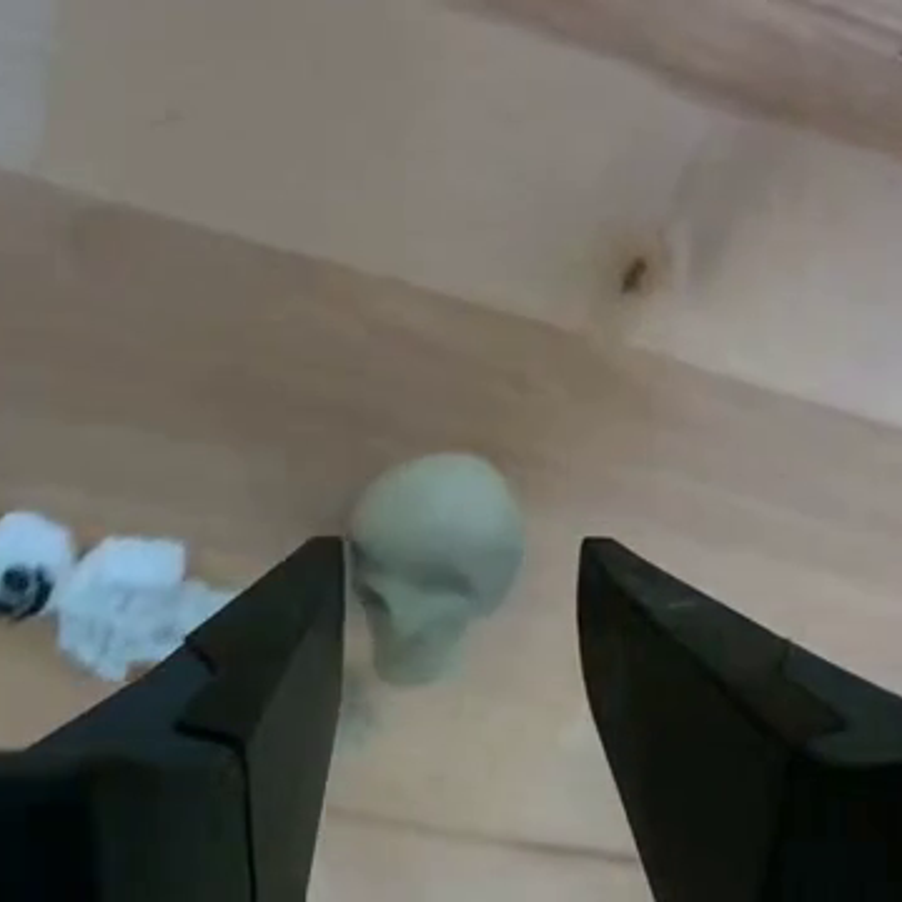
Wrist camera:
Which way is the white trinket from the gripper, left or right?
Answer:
left
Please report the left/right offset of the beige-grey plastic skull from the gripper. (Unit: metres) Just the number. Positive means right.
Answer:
-0.006
